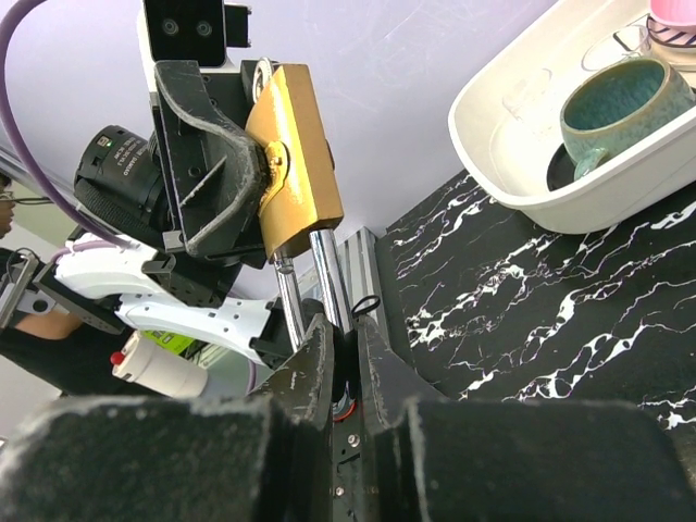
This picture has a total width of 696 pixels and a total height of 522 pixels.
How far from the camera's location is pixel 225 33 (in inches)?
9.71

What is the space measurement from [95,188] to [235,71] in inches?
4.87

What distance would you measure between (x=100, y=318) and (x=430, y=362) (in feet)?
1.272

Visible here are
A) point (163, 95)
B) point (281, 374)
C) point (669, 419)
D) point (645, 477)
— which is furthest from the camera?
point (669, 419)

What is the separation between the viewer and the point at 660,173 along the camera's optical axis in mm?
354

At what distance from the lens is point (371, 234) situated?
763 millimetres

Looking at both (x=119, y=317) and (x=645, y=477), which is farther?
(x=119, y=317)

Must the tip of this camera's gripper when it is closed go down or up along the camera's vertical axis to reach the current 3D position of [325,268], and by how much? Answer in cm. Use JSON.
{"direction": "up", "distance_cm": 1.9}

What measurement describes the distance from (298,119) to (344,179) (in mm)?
594

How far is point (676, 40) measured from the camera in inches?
17.04

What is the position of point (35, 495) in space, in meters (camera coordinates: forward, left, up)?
(0.030, 0.022, -0.016)

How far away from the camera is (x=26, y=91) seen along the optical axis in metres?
0.591

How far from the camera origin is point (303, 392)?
85mm

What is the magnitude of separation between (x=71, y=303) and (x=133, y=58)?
1.115 ft

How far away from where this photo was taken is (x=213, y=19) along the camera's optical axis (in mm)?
238

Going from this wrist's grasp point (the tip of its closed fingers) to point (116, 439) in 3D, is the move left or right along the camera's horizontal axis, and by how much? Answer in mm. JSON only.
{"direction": "left", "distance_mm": 16}

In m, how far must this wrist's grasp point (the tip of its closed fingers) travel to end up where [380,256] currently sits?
0.557

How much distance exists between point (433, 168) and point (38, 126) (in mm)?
604

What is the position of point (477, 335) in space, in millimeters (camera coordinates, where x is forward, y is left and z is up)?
(455, -135, -75)

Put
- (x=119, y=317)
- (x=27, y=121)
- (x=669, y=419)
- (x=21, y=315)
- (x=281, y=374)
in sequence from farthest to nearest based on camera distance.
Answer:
(x=21, y=315) > (x=27, y=121) > (x=119, y=317) > (x=669, y=419) > (x=281, y=374)

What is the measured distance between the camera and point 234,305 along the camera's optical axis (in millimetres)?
486

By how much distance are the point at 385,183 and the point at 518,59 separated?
0.868 feet

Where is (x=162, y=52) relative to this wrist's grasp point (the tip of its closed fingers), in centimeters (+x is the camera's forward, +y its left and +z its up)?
(8.5, 10.4, 13.8)

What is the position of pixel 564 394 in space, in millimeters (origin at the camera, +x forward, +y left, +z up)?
(356, -179, -108)

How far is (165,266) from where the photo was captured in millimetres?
333

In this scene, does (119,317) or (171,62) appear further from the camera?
(119,317)
